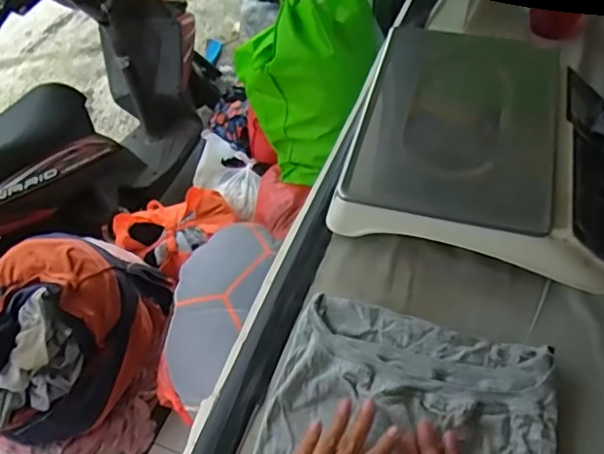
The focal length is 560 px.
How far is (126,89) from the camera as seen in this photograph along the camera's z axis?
2.246 m

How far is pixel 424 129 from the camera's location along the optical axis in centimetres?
64.9

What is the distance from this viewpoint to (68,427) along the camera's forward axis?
112.7 centimetres

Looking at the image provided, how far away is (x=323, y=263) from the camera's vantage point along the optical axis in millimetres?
656

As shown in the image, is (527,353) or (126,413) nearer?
(527,353)

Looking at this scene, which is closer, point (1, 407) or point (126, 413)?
point (1, 407)

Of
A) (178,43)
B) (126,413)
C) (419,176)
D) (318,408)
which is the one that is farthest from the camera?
(178,43)

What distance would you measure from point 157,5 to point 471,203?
1.776 m

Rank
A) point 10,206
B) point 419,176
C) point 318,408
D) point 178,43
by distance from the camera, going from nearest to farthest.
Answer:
point 318,408 < point 419,176 < point 10,206 < point 178,43

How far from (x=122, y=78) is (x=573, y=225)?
198.8cm

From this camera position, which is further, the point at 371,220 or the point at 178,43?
the point at 178,43

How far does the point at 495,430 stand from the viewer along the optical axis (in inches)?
20.20

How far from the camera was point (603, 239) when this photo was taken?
61.0 centimetres

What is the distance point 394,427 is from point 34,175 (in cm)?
146.8

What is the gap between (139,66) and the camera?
2.155m

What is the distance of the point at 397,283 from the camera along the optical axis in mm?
636

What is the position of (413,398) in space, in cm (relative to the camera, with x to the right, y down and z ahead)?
(10.6, 16.3, 53.2)

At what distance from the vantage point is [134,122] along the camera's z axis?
2742mm

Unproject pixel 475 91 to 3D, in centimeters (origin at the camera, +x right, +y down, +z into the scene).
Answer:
(21.5, -16.7, 68.0)

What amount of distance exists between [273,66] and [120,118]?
69.37 inches

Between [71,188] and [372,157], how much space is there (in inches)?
54.43

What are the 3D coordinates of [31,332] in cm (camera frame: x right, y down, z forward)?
(-51.4, 20.1, 107.6)

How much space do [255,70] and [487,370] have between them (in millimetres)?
903
